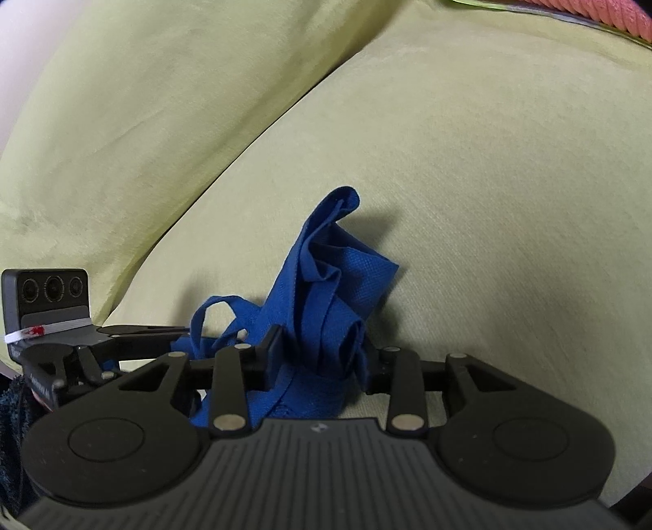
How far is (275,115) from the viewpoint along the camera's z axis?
456 millimetres

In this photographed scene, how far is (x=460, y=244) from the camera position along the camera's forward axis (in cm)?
15.3

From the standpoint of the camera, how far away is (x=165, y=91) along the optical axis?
1.232 ft

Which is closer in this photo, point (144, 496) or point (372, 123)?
point (144, 496)

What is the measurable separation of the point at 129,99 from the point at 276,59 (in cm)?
24.5

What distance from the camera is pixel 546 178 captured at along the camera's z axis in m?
0.13

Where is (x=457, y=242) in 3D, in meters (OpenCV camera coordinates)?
(0.075, -0.013, 0.155)

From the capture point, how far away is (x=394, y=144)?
9.01 inches

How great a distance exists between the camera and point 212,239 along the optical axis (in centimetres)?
36.4

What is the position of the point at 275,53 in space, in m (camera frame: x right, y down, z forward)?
(-0.068, -0.321, 0.378)

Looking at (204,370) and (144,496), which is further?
(204,370)

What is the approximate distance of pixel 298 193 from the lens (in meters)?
0.28

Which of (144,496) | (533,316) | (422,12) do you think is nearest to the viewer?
(144,496)

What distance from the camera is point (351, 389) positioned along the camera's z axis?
140mm

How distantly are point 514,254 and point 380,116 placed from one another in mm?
197

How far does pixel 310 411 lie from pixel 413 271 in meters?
0.09

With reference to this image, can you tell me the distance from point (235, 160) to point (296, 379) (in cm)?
45.2

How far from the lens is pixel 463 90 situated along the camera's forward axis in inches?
8.35

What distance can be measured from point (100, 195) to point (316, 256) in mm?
527

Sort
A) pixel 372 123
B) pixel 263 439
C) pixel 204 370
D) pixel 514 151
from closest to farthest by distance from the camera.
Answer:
pixel 263 439 < pixel 204 370 < pixel 514 151 < pixel 372 123

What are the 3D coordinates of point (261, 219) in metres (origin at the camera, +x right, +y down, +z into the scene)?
(-0.059, -0.046, 0.301)

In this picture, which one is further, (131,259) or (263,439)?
(131,259)

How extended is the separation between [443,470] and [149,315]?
1.553ft
